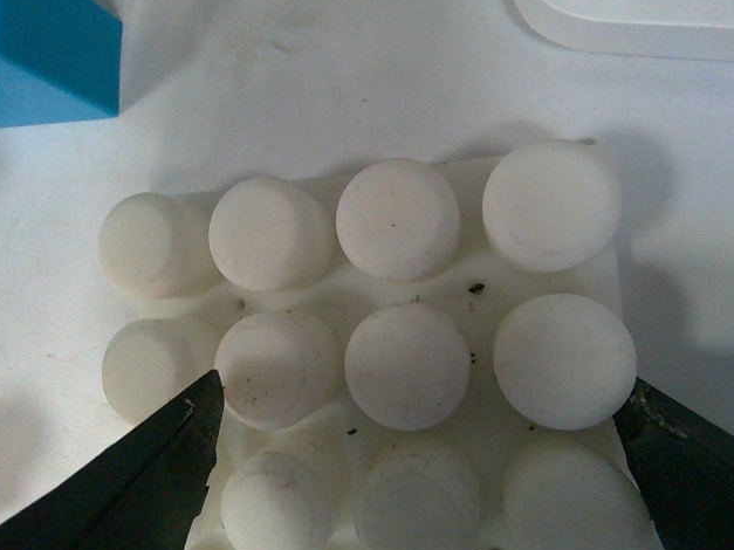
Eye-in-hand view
Estimate how far from the lens the point at [619, 247] is. Use a full sentence.

From the lens, the point at [619, 247] is about 4 inches away.

Tell me which of the point at [523, 208] and the point at [345, 458] sits nearer to the lens. Use a full sentence.

Between the point at [523, 208] and the point at [345, 458], the one more in the foreground is the point at [523, 208].

Which is at less depth: the point at [231, 20] or the point at [571, 276]? Use a full sentence.

The nearer to the camera, of the point at [231, 20] and the point at [571, 276], is the point at [571, 276].

What's the distance between the point at [358, 128] and the point at [523, 208]? Use a full sentence.

From the point at [358, 128] to the point at [523, 208] it is 2 inches.

Can you tell how far the point at [242, 83] is from the camera? Use a full sentence.

Looking through the camera, the point at [242, 83] is about 5 inches away.

How far away does the point at [358, 128] sit from the point where this was shot? Use a full sentence.

From the lens, the point at [358, 128] is about 5 inches away.

Straight-line distance, the point at [242, 83] to the point at [345, 458]? Use a full sentence.

The estimated distance from the point at [345, 458] to the point at [242, 83] is 4 inches.

